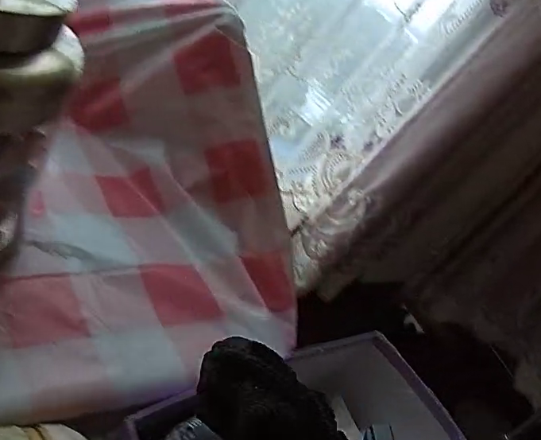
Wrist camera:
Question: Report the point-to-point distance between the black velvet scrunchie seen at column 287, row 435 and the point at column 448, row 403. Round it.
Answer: Roughly 163 centimeters.

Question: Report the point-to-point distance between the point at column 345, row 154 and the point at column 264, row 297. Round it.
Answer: Roughly 96 centimeters.

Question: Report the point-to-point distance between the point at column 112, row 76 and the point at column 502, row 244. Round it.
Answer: Roughly 151 centimeters.

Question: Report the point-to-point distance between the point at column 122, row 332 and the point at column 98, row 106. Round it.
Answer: Roughly 25 centimeters.

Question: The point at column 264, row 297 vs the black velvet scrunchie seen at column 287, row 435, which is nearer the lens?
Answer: The black velvet scrunchie seen at column 287, row 435.

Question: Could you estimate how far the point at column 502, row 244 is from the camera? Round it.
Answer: Roughly 159 centimeters.

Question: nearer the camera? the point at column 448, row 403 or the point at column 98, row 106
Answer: The point at column 98, row 106.

